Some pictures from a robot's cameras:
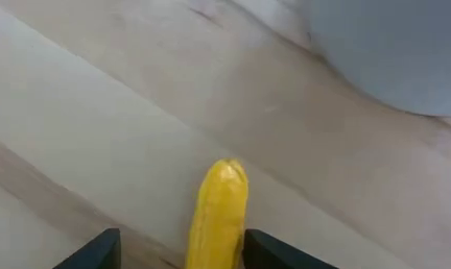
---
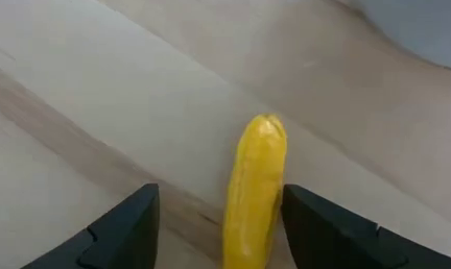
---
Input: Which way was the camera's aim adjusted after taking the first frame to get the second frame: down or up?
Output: Down
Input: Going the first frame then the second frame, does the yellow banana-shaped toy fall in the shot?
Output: No
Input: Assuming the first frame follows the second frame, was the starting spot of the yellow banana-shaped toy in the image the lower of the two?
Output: No
